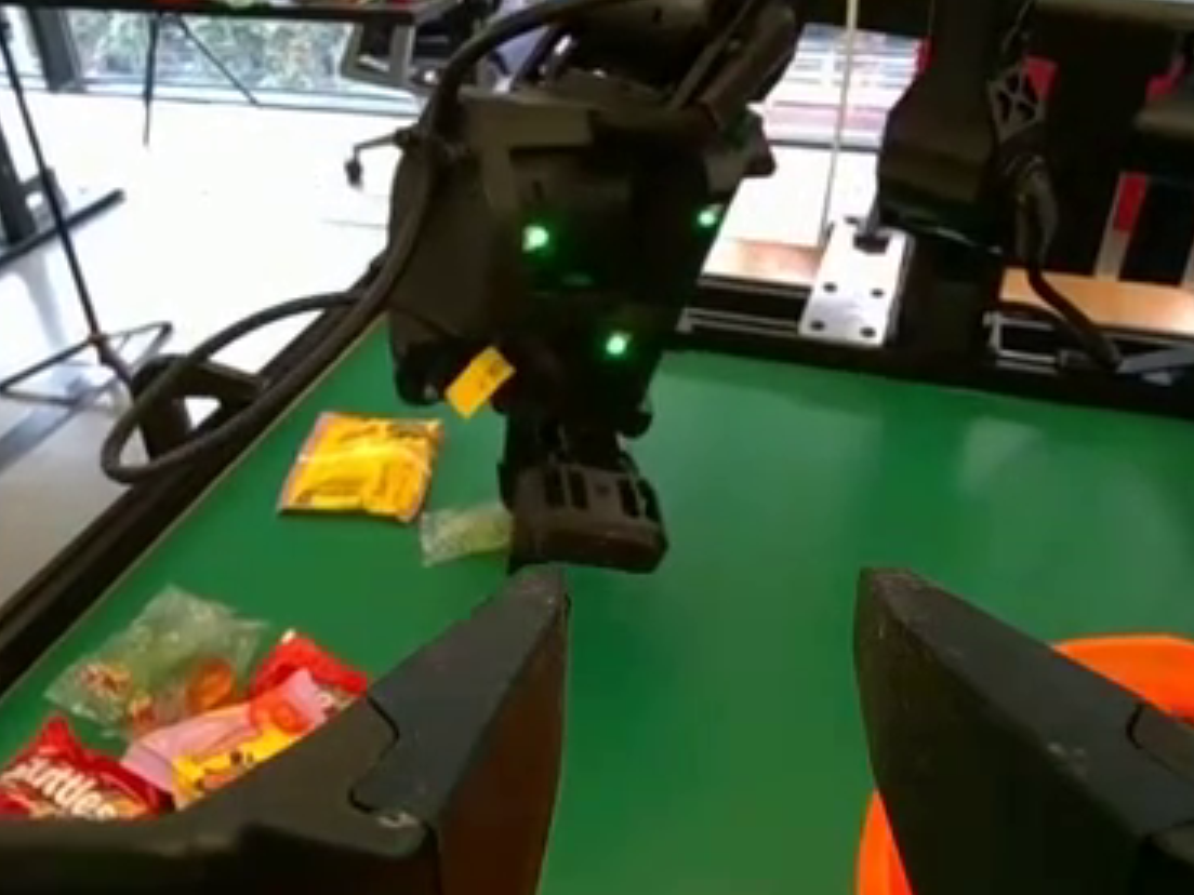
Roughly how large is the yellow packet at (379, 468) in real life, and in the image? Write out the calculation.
Physical size ≈ 7.3 cm
Endpoints: (297, 460), (430, 473)
Size in the image = sqrt((430 - 297)^2 + (473 - 460)^2) = 134 px
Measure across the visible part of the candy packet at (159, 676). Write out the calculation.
Physical size ≈ 6.7 cm
Endpoints: (101, 724), (234, 616)
Size in the image = sqrt((234 - 101)^2 + (724 - 616)^2) = 171 px
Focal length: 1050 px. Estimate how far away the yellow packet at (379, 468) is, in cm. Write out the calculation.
Distance = focal length * physical size / size in the image = 1050 * 7.3 / 134 = 57.2 cm
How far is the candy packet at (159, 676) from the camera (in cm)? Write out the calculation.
Distance = focal length * physical size / size in the image = 1050 * 6.7 / 171 = 41.1 cm
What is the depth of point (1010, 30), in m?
0.495
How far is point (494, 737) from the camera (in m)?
0.070
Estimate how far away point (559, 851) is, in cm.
36.9
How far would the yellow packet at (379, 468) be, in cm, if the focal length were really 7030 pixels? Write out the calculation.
Distance = focal length * physical size / size in the image = 7030 * 7.3 / 134 = 383.0 cm
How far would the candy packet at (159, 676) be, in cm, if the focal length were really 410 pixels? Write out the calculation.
Distance = focal length * physical size / size in the image = 410 * 6.7 / 171 = 16.1 cm
